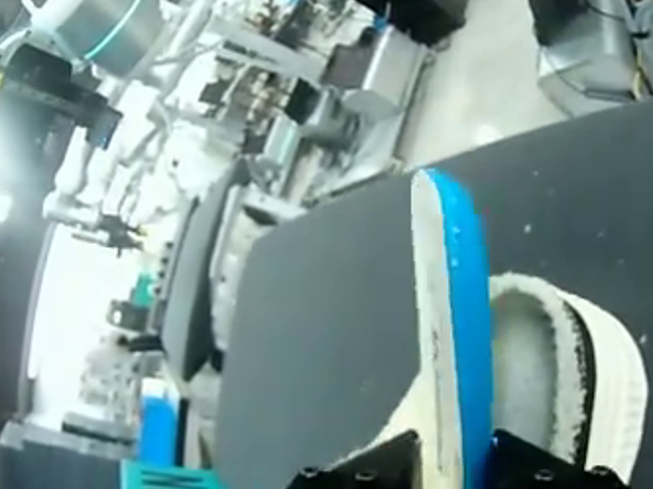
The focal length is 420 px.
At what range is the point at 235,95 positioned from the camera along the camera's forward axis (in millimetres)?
3432

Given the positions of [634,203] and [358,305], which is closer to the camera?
[634,203]

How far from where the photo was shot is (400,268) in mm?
286

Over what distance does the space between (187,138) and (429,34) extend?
3013 mm

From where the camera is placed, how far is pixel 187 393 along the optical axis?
123.2 cm

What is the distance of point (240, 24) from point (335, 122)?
0.778 metres

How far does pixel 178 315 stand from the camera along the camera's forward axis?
1.552m

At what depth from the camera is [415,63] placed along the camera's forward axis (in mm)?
1915

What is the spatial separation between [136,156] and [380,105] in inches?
53.42

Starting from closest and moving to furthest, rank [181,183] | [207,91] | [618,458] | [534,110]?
[618,458]
[534,110]
[207,91]
[181,183]

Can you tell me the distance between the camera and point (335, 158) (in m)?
2.397

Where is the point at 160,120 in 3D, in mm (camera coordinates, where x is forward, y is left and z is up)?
(1931, 874, 620)

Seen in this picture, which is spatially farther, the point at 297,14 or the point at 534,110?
the point at 297,14

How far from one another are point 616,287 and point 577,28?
35.55 inches

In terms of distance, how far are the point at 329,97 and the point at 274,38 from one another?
479 millimetres

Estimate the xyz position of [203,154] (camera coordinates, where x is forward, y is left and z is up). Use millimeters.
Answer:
(4299, 1366, 966)

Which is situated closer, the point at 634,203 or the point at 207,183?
the point at 634,203

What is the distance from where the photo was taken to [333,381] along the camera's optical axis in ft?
1.054

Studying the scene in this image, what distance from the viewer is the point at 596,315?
124 mm

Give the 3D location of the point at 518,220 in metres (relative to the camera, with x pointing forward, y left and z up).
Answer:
(0.203, -0.100, 0.014)

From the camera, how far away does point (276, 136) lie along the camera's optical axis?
3109 millimetres

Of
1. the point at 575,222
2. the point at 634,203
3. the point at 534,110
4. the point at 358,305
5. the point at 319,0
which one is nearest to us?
the point at 634,203

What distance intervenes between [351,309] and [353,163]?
187.0 cm
